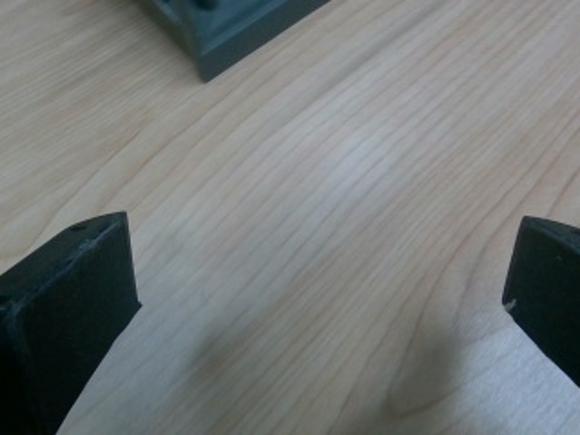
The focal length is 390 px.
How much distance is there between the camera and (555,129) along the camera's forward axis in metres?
0.147

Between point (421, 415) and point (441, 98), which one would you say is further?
point (441, 98)

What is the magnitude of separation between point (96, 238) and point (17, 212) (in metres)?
0.097

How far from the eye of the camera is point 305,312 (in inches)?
4.85

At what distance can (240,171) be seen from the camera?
0.486 feet

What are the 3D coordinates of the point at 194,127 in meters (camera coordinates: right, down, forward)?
(-0.038, -0.036, 0.158)

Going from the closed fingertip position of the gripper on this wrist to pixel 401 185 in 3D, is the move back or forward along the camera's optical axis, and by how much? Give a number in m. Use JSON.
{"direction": "forward", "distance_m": 0.027}

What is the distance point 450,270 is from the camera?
4.94 inches

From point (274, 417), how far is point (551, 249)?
8.3cm

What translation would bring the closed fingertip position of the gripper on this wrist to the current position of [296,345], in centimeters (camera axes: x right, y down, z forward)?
(-0.6, 3.1, 0.6)

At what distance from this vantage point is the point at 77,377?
69mm

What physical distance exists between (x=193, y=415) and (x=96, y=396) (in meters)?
0.030

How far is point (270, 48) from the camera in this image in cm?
17.3

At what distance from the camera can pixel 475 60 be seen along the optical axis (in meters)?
0.165

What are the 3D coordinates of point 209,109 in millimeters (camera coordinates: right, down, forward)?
(-33, -45, 162)

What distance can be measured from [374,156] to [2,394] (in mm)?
126

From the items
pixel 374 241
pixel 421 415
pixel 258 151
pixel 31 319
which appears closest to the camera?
pixel 31 319

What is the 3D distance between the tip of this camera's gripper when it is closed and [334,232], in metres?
0.022

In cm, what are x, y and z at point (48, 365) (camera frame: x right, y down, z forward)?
(-3.9, 2.4, 6.1)

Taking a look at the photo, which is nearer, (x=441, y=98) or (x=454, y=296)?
(x=454, y=296)

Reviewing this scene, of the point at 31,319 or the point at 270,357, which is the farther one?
the point at 270,357

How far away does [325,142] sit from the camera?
15.1cm

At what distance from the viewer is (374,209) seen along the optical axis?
0.137 meters

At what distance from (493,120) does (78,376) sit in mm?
156

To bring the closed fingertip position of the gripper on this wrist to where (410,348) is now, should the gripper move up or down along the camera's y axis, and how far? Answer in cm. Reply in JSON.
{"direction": "down", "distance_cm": 3.1}

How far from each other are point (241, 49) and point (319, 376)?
130mm

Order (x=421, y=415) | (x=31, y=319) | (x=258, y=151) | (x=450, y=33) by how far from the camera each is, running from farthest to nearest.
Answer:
(x=450, y=33)
(x=258, y=151)
(x=421, y=415)
(x=31, y=319)
